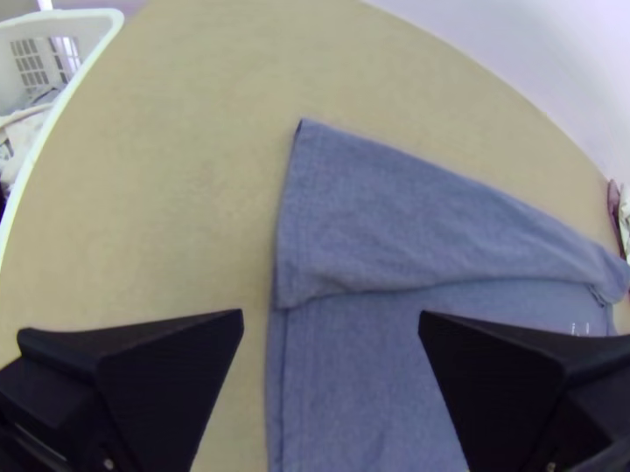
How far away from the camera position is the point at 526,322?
27.4 centimetres

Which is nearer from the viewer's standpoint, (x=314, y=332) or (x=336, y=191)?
(x=314, y=332)

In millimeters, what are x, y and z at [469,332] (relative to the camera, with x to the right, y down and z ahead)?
(42, 27, 72)

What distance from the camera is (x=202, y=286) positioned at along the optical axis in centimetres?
19.8

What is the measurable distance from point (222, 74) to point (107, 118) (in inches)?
4.42

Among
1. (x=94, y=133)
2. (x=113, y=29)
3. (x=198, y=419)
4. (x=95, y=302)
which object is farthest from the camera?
(x=113, y=29)

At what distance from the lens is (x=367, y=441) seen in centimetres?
20.0

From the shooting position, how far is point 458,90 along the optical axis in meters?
0.33

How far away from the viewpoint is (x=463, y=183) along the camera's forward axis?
0.938 feet

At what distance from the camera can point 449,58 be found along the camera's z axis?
13.64 inches

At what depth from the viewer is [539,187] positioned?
0.34 metres

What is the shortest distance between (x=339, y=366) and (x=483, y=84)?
0.42 meters

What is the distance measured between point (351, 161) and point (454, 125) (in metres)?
0.16

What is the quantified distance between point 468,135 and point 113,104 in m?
0.38

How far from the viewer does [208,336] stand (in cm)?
8.3

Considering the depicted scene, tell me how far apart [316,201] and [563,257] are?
1.164ft

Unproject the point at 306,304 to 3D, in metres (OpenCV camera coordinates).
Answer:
(-0.006, 0.049, 0.214)

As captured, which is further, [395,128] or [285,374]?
[395,128]

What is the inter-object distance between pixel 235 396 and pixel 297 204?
149mm

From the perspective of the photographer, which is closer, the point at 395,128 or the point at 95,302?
the point at 95,302

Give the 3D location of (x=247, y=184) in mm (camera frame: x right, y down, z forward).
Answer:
(-52, -39, 224)

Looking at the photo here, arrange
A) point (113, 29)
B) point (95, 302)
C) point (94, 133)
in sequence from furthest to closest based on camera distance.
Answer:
point (113, 29) > point (94, 133) > point (95, 302)

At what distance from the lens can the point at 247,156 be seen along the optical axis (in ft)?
0.75
